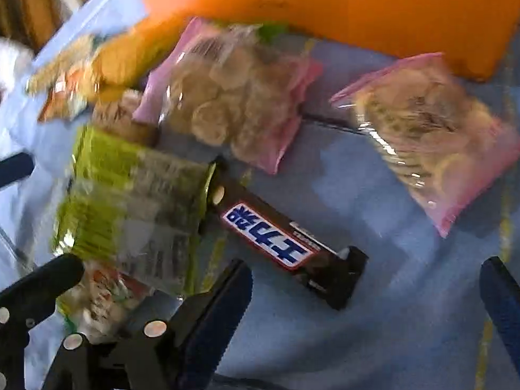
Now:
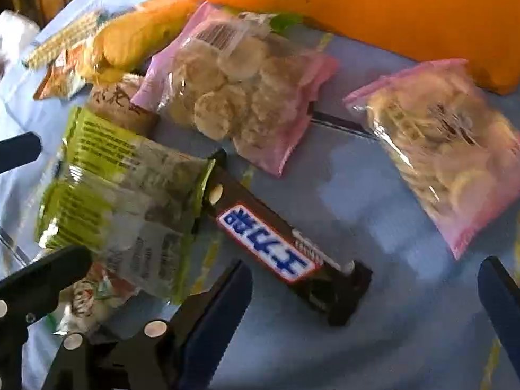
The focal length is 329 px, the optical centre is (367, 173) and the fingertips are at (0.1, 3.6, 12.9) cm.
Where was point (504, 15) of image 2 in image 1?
[473, 7]
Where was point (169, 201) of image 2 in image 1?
[175, 206]
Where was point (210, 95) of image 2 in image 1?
[206, 105]
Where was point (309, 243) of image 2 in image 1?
[306, 233]
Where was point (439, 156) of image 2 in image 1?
[422, 145]
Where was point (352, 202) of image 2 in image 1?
[344, 193]
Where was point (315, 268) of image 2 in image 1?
[313, 256]
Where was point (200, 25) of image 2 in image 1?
[191, 41]
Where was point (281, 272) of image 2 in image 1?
[283, 261]
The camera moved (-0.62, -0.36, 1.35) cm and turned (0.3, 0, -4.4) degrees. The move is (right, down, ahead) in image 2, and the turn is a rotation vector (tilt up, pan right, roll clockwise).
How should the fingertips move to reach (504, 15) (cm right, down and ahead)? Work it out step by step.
Same point in image 1: (473, 7)
Lens distortion: too large to triangulate
Depth by eye ≈ 16.3 cm
Right of the camera ≈ 8.0 cm
Down from the camera ≈ -9.2 cm
From the fingertips = (right, down, depth) − fingertips = (8.0, -9.2, 16.3) − (0.1, 3.6, 12.9) = (7.9, -12.8, 3.4) cm
Between the fingers? no
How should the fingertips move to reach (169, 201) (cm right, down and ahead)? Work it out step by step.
Same point in image 1: (175, 206)
Lens distortion: too large to triangulate
Depth by eye ≈ 13.7 cm
Right of the camera ≈ -9.5 cm
Down from the camera ≈ 1.4 cm
From the fingertips = (right, down, depth) − fingertips = (-9.5, 1.4, 13.7) − (0.1, 3.6, 12.9) = (-9.6, -2.2, 0.8) cm
Between the fingers? no
